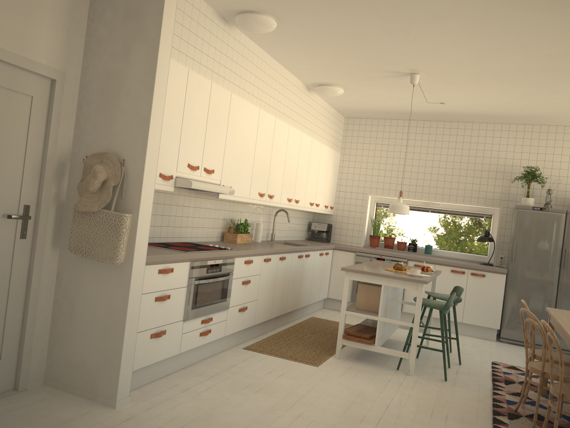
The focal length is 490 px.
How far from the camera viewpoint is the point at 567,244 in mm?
6034

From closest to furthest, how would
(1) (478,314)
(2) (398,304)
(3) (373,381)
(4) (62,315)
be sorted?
1. (4) (62,315)
2. (3) (373,381)
3. (2) (398,304)
4. (1) (478,314)

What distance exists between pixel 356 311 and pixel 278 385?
120 cm

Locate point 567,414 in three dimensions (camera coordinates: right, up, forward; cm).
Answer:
(170, -123, 298)

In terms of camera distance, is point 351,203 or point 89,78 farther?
point 351,203

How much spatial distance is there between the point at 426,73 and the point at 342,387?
319cm

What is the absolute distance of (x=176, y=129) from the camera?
12.3 feet

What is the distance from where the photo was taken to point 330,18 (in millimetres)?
3942

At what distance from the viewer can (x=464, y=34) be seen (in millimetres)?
3956

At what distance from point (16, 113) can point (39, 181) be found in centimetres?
43

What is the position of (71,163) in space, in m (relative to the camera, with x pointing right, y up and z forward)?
(-1.41, 0.31, 3.26)

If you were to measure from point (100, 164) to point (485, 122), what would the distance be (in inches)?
220

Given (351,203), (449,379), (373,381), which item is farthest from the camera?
(351,203)

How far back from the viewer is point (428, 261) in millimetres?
6576

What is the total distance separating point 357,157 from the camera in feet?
25.0

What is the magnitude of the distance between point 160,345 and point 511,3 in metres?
3.36

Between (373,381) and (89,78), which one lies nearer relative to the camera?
(89,78)

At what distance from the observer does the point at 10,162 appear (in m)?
2.91

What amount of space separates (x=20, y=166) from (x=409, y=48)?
3.28 metres

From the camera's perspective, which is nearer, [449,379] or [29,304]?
[29,304]

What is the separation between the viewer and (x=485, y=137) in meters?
6.93

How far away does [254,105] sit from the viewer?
16.1ft

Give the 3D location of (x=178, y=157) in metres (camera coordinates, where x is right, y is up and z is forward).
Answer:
(-0.82, 0.41, 3.81)
